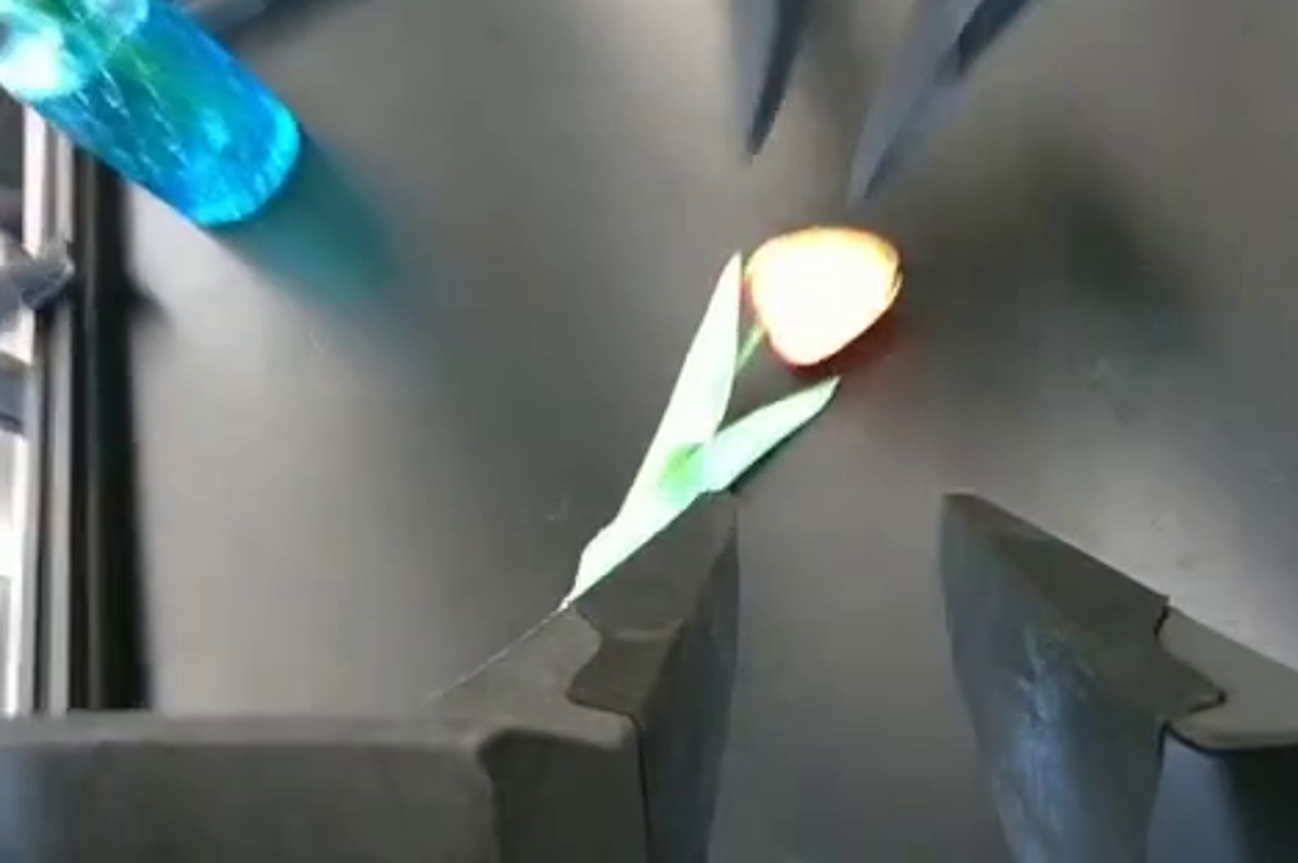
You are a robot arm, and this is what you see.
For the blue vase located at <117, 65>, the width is 59 mm.
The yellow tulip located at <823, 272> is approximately 43 mm in width.
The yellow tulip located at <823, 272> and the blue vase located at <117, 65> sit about 258 mm from each other.
